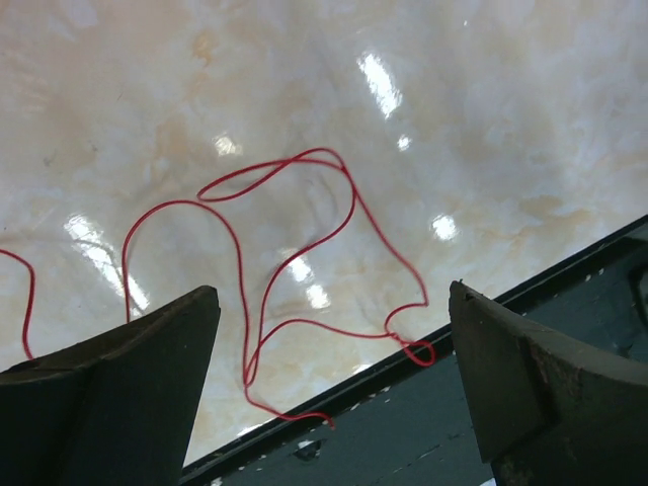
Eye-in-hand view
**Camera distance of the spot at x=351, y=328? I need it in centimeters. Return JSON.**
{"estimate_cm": 24.8}

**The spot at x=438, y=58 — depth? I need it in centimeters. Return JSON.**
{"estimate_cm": 21.1}

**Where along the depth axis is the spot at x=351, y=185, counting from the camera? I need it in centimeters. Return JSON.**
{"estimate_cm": 22.3}

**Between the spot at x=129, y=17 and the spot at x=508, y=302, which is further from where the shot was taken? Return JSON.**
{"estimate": "spot at x=508, y=302"}

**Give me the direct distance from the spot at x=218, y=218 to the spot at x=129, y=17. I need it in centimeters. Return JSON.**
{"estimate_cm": 10.3}

